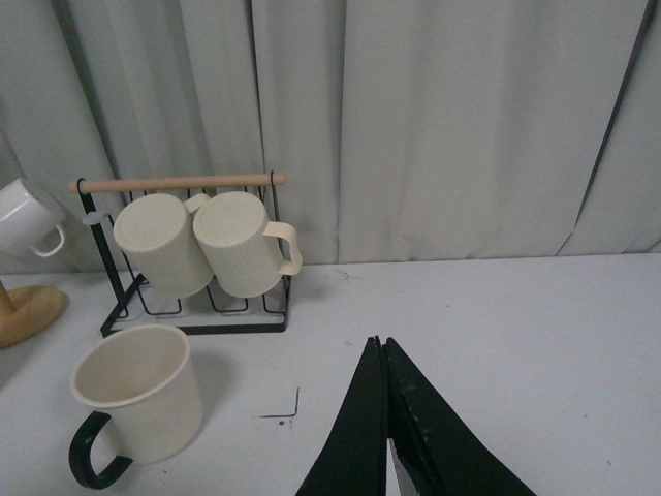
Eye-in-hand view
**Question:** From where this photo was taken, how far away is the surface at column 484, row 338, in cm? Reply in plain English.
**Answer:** In this image, the depth of the surface at column 484, row 338 is roughly 49 centimetres.

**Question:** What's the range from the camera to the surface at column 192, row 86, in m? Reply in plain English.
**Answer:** The surface at column 192, row 86 is at a depth of 0.47 metres.

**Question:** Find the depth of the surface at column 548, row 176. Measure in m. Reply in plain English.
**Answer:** From where the picture was taken, the surface at column 548, row 176 is about 0.54 metres away.

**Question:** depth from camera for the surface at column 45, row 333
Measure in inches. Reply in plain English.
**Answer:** Relative to the camera, the surface at column 45, row 333 sits at a depth of 21 inches.

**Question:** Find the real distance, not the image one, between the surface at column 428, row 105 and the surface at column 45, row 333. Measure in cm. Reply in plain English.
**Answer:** Going straight from the surface at column 428, row 105 to the surface at column 45, row 333 covers 56 centimetres.

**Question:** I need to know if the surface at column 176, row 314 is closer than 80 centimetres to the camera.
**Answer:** Yes.

